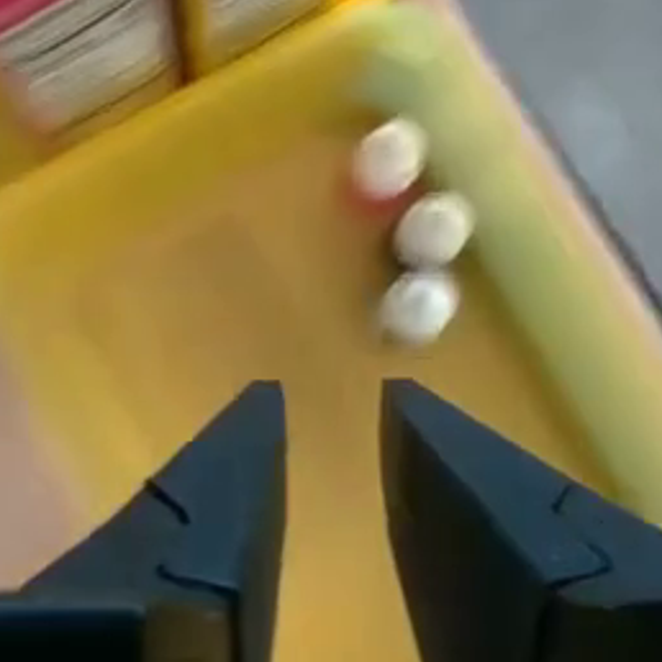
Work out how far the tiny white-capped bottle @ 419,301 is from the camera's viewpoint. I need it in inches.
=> 8.4 in.
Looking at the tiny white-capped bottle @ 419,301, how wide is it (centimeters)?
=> 2.0 cm.
